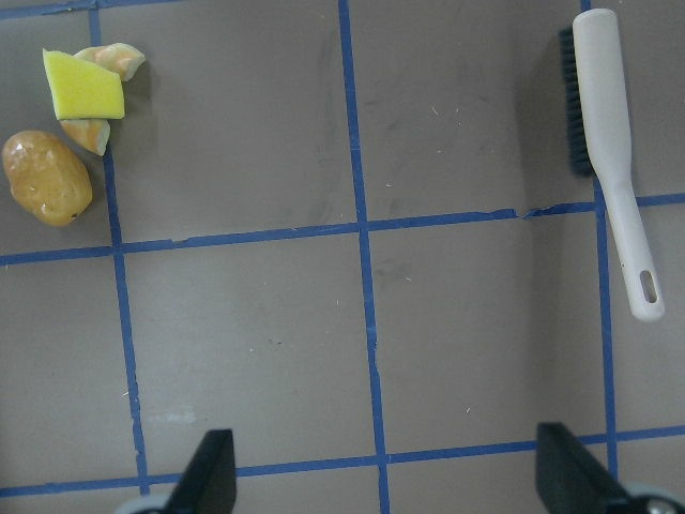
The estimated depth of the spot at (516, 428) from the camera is 50.8 centimeters.
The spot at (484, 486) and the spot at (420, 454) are 7.5 centimeters apart.
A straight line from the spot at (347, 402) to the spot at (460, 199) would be 23.3 centimeters long.
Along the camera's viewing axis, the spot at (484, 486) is 51.2 centimeters out.
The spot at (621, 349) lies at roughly 50.3 centimeters from the camera.
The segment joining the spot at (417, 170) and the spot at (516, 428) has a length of 28.1 centimeters.
